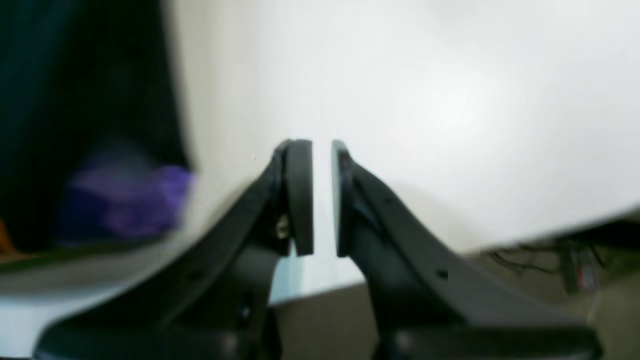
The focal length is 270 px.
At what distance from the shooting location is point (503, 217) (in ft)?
0.49

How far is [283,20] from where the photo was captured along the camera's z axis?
14.8 centimetres

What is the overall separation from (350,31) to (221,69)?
0.07 meters

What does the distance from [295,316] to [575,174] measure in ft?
0.56

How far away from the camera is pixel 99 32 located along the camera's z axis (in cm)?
14.4

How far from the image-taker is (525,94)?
0.491 ft

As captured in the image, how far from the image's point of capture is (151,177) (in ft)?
0.47

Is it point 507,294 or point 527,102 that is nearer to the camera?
point 507,294

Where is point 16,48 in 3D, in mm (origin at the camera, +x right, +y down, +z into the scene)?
(-161, -70, 141)

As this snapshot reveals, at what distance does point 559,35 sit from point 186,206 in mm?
225

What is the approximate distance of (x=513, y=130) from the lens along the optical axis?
0.15 metres

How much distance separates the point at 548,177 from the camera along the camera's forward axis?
150 millimetres

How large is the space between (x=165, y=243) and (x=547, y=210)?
207 millimetres

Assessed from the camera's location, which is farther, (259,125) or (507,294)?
(259,125)

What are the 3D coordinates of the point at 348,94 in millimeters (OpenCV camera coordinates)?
(15, -46, 148)

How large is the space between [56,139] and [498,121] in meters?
0.24

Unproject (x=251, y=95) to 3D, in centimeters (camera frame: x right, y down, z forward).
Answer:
(-3.7, -4.6, 14.7)

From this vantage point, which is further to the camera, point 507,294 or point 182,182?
point 182,182

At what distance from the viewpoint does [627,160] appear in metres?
0.15

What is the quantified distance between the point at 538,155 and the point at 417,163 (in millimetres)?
68

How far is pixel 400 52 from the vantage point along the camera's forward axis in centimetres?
15.0
